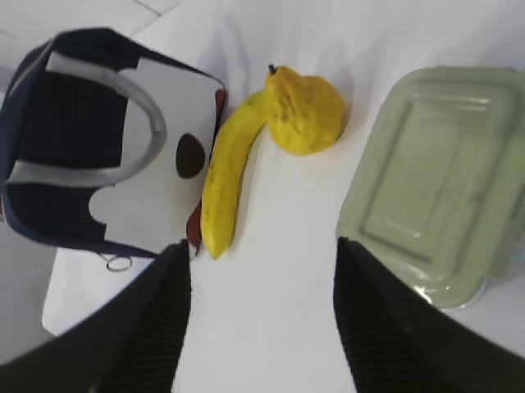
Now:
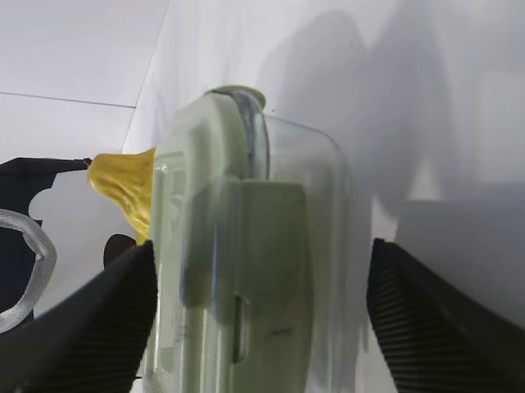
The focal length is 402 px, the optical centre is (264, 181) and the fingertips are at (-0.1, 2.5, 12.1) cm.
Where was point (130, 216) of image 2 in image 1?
[284, 123]
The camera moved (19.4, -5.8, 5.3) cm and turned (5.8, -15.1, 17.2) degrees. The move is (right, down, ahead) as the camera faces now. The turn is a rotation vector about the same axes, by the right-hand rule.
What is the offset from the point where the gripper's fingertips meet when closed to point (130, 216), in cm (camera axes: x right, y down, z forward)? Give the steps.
Same point in image 1: (284, 123)
Lens distortion: small
With the camera's turn undone = (284, 123) rotated by (-5.8, 15.1, -17.2) degrees = (379, 142)
Shift in x = 379 - 130 = 249 px
Pixels from centre = 379 - 264 = 115 px
Depth = (focal length × move right - pixels from centre × move ahead) / shift = (402 × 19.4 - 115 × 5.3) / 249 = (7798.8 - 609.5) / 249 = 7189.3 / 249 = 28.9 cm
Right of the camera = (x - centre x) × depth / focal length = (130 - 264) × 28.9 / 402 = -9.6 cm
Down from the camera = (y - centre y) × depth / focal length = (216 - 181) × 28.9 / 402 = 2.5 cm
From the fingertips = (right, down, depth) - fingertips = (-9.6, 2.5, 28.9) - (-0.1, 2.5, 12.1) = (-9.5, 0.0, 16.8) cm
Between the fingers? no
